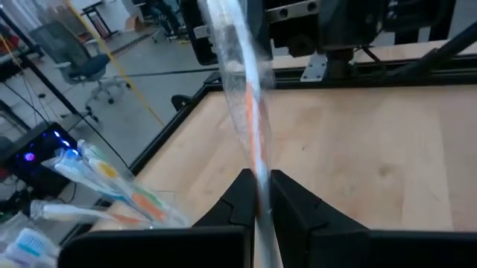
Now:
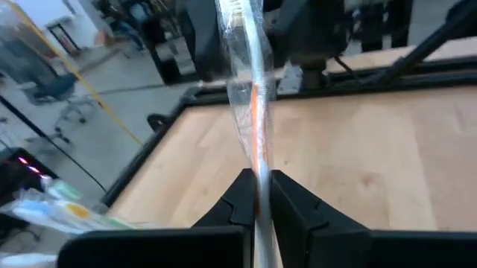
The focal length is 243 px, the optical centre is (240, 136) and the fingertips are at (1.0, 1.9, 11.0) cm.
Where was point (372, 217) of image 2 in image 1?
[384, 208]
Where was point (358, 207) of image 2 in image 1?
[371, 197]
